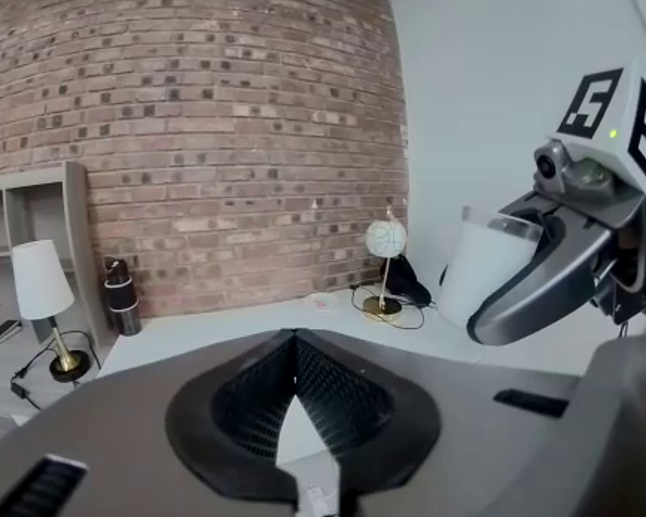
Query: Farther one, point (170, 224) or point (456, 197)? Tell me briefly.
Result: Point (456, 197) is further.
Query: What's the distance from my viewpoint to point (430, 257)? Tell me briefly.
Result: Roughly 40.9 in.
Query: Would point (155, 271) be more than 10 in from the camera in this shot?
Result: yes
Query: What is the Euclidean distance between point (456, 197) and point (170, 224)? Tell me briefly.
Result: Roughly 43.9 in.
